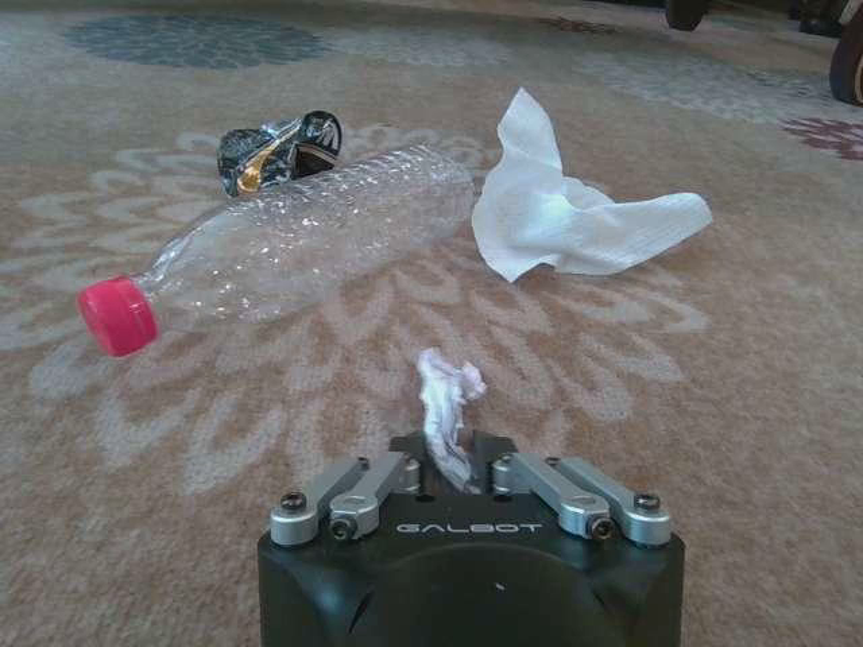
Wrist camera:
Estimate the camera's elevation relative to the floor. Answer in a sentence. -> It's 6.9 in up.
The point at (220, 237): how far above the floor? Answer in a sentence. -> Its height is 2.0 in.
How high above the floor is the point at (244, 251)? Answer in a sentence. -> It's 1.7 in up.
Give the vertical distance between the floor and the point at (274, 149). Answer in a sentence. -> It's 1.3 in up.
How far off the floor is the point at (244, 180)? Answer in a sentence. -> Its height is 0.7 in.
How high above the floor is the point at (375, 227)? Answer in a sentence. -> Its height is 1.2 in.
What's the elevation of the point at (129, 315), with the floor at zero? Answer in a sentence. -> Its height is 1.5 in.
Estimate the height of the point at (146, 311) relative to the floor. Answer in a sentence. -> Its height is 1.5 in.
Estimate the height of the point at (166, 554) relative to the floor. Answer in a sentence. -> It's 0.0 in up.
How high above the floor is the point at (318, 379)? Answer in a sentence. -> It's 0.0 in up.
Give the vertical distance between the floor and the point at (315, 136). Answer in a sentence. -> Its height is 1.9 in.
